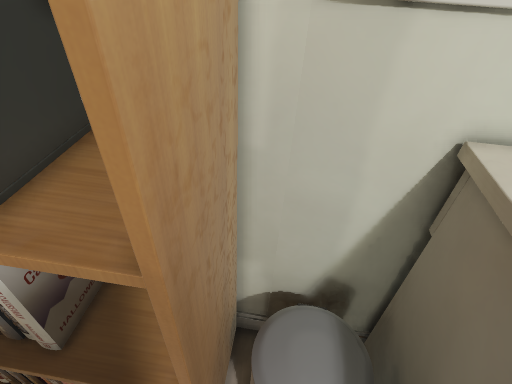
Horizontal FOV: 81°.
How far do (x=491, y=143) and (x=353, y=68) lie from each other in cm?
27.1

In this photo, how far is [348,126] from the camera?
0.52m

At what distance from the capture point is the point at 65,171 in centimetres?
38.0

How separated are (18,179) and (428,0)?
0.55 meters

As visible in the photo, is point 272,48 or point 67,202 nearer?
point 67,202

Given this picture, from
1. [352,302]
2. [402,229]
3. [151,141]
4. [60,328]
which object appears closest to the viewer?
[151,141]

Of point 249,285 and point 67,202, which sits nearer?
point 67,202

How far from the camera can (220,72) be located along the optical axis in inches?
14.40

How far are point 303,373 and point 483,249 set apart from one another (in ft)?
1.25

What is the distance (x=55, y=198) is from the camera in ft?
1.12

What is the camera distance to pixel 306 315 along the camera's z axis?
0.67 metres

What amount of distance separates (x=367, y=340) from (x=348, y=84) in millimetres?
753

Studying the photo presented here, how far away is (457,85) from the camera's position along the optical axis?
45.2 cm

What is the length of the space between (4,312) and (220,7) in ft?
1.92

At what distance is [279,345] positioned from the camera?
0.61m

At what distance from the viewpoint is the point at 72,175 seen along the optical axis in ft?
1.23

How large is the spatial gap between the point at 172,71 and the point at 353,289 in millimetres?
762

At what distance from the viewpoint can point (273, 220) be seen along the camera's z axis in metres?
0.69

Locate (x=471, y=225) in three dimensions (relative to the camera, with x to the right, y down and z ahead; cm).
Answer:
(34.5, 5.4, 47.7)

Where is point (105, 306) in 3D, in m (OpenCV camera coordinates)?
(-0.313, 0.238, 0.621)

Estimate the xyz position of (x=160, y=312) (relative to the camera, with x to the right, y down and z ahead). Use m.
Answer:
(-0.097, 0.122, 0.302)

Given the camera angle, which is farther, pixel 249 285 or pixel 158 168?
pixel 249 285

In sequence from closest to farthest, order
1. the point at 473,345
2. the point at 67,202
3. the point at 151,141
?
the point at 151,141 → the point at 67,202 → the point at 473,345
